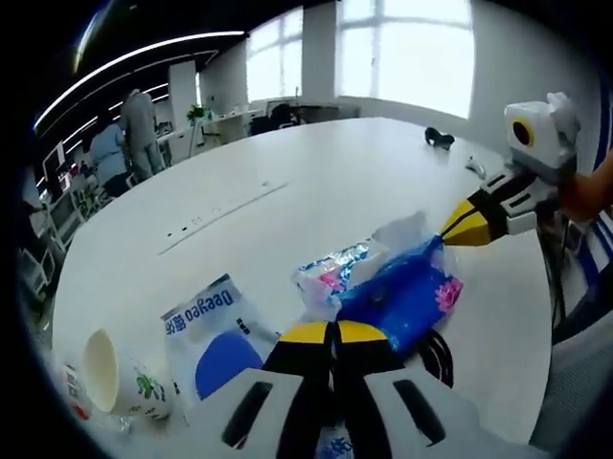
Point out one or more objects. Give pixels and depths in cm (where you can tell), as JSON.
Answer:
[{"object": "paper cup", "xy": [114, 373]}, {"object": "blue tissue pack", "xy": [402, 296], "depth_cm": 15.1}, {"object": "clear plastic wrapper", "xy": [331, 273]}]

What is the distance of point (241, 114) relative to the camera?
241.5 cm

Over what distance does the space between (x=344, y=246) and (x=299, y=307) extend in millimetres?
108

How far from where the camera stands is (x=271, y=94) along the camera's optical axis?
293.7 cm

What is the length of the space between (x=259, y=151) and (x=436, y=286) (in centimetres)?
67.6

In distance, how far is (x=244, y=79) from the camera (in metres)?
3.07

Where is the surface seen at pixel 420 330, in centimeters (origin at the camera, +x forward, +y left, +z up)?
(13.7, -7.5, -7.5)

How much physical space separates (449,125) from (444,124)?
0.05 metres

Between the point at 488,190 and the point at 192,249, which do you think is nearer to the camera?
the point at 488,190

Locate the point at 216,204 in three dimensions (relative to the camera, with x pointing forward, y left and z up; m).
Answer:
(0.367, 0.221, 0.065)

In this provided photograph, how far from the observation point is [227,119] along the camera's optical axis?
8.280 ft

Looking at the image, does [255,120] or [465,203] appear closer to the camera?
[465,203]

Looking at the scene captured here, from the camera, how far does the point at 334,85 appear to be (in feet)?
6.90

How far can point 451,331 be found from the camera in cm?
17.0

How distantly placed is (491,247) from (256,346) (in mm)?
379

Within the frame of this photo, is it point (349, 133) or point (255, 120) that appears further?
point (255, 120)

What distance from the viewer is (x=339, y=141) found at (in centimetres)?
72.9

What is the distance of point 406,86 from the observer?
5.369 feet
